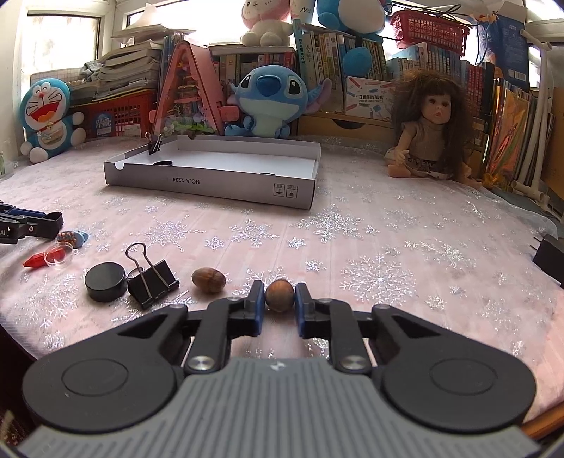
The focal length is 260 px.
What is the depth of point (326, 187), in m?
0.36
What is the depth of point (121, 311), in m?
0.14
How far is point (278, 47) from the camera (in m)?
0.53
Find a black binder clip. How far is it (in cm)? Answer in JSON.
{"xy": [152, 280], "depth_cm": 16.3}
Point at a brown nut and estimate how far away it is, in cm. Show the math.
Location: (279, 295)
Edges: (280, 278), (280, 313)
Apparent size = 313 - 278 = 35 px
True size ~ 2.0 cm
Depth = focal length * true size / apparent size = 260 * 2.0 / 35 = 14.9 cm
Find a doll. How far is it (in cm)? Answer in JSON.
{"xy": [428, 130], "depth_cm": 44.2}
